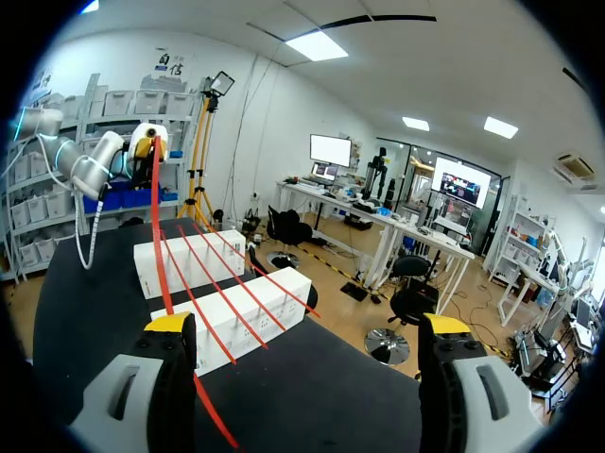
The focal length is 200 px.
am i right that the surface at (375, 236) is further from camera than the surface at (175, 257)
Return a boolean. True
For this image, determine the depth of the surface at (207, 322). About 22 cm
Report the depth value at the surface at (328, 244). About 284 cm
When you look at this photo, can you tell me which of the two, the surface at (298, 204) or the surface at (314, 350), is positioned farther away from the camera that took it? The surface at (298, 204)
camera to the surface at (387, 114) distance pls About 382 cm
